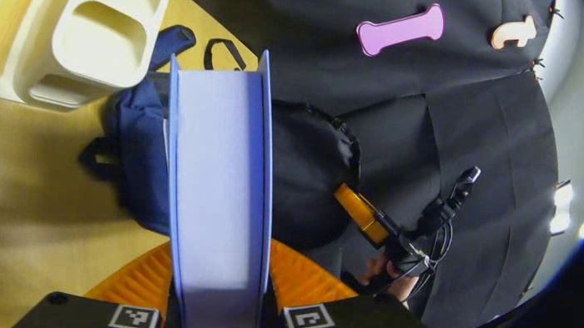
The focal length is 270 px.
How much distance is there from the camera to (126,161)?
0.939 ft

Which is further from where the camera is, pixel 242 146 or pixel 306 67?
pixel 306 67

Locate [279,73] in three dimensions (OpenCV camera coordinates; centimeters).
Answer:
(-3.1, -30.5, 75.3)

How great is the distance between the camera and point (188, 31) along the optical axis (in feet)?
1.467

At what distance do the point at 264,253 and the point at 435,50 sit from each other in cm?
90.3

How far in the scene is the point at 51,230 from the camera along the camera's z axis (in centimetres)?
19.2

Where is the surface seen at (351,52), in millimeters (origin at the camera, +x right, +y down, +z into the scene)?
(195, -363, 712)

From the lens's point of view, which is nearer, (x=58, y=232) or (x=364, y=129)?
(x=58, y=232)

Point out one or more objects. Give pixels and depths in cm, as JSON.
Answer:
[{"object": "pale-covered book", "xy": [219, 193], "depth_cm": 10.0}, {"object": "schoolbag", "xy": [309, 176], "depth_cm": 38.5}]

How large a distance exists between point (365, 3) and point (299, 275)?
2.190 ft

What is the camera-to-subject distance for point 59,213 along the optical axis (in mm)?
206

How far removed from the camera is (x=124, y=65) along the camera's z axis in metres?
0.178

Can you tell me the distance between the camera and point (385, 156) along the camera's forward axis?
3.317 feet

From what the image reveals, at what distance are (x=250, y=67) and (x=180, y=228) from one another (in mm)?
696

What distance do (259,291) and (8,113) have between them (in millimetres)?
290

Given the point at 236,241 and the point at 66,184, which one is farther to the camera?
the point at 66,184

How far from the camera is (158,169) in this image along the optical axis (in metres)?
0.331

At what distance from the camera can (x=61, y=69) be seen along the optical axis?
0.121 m
